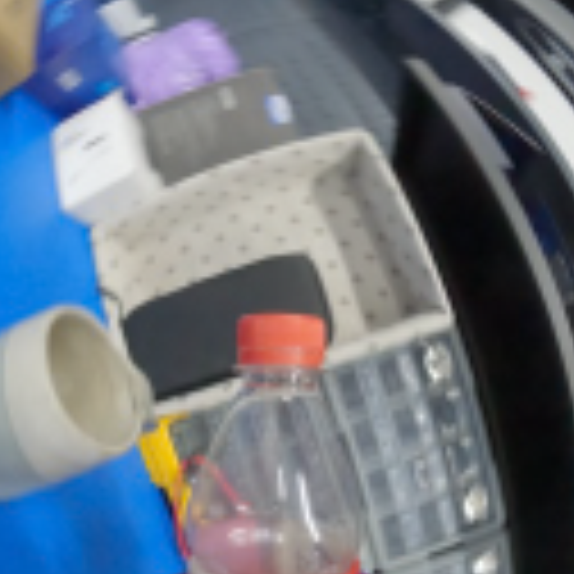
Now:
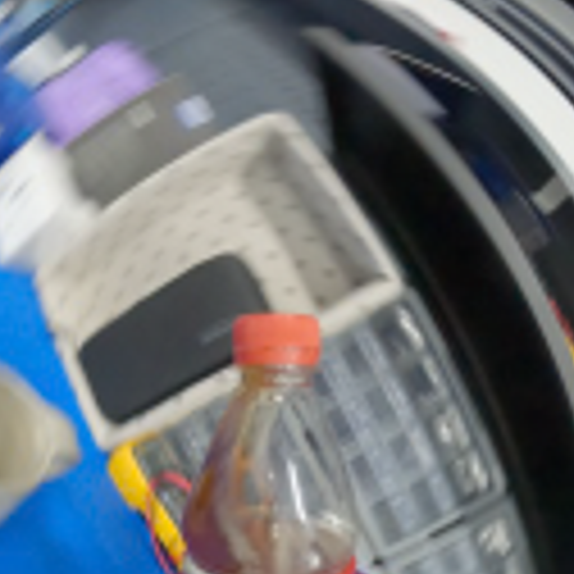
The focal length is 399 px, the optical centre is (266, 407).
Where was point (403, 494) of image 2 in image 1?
[411, 512]
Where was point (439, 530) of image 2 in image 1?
[438, 552]
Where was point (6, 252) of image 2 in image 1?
[69, 202]
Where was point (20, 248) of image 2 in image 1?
[84, 200]
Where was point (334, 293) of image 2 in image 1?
[385, 313]
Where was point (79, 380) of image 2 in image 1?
[122, 348]
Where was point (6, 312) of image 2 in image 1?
[61, 262]
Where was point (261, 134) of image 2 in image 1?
[347, 147]
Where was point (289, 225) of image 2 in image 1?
[352, 239]
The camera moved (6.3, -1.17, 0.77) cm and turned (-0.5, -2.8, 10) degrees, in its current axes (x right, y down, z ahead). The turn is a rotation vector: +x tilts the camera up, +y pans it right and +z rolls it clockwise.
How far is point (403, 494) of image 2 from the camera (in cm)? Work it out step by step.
In image 1: (411, 512)
Lens distortion: too large to triangulate
Depth ≈ 44.9 cm
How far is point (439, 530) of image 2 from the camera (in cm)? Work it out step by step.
In image 1: (438, 552)
Lens distortion: too large to triangulate
Depth ≈ 44.3 cm
